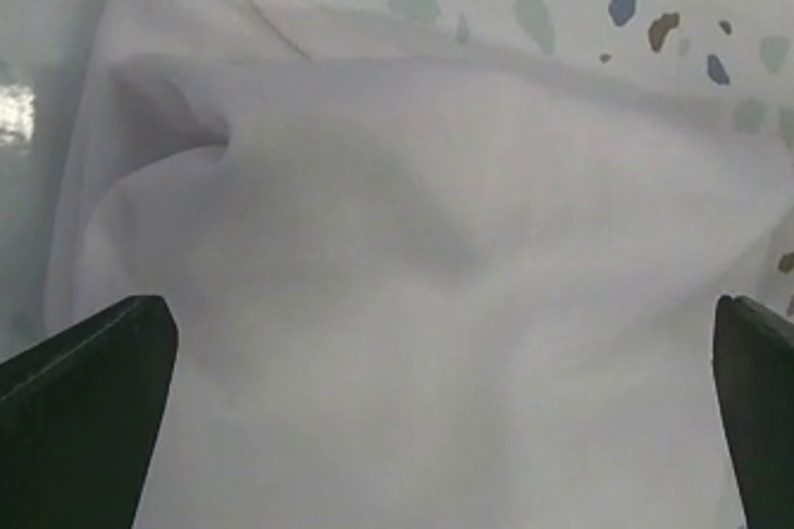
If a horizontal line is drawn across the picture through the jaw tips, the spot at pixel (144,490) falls below it.
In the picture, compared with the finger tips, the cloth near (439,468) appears lower.
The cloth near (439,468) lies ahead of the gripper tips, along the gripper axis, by 0.021m.
